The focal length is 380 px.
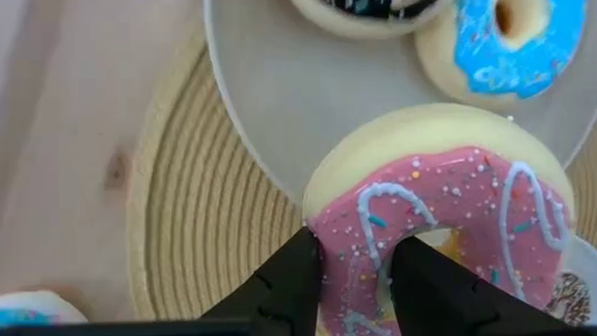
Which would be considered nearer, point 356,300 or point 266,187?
point 356,300

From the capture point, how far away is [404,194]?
0.09m

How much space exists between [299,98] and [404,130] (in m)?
0.09

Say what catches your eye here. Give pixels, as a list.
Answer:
- pink-frosted donut (447, 235)

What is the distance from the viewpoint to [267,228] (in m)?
0.19

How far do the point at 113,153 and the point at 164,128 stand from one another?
2.4 cm

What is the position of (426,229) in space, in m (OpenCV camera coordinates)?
(0.032, 0.015, 0.092)

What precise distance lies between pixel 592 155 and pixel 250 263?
8.82 inches

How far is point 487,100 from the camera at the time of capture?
0.570ft

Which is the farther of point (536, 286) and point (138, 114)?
point (138, 114)

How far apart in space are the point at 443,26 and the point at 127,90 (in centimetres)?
13.8

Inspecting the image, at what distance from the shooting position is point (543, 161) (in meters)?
0.09

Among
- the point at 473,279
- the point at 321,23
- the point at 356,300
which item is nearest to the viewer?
the point at 473,279

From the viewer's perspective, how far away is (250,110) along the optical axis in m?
0.16

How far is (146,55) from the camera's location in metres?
0.17

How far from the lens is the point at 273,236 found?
0.623ft

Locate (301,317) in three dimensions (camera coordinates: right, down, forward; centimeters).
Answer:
(0.1, 2.6, 6.5)

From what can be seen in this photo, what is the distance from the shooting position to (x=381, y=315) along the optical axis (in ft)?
0.33
